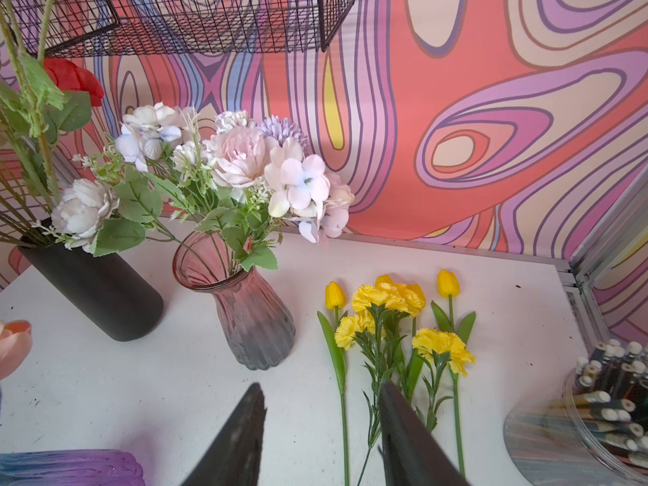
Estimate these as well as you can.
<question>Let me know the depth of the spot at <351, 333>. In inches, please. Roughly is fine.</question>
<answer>16 inches.</answer>
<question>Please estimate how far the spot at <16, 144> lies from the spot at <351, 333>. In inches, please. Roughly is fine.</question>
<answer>20 inches.</answer>
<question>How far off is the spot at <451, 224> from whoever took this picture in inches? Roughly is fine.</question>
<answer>21 inches.</answer>
